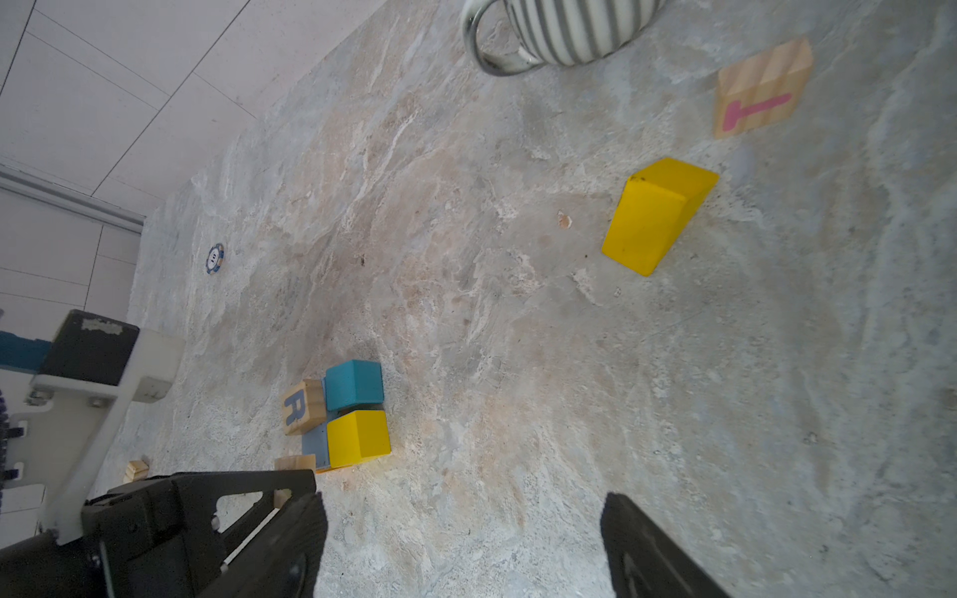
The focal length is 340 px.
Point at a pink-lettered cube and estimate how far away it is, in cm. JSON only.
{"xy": [761, 90], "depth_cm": 14.8}
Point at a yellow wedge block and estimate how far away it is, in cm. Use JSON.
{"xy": [654, 217], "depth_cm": 16.4}
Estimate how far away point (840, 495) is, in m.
0.131
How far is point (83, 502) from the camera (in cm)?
14.3
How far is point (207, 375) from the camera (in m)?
0.410
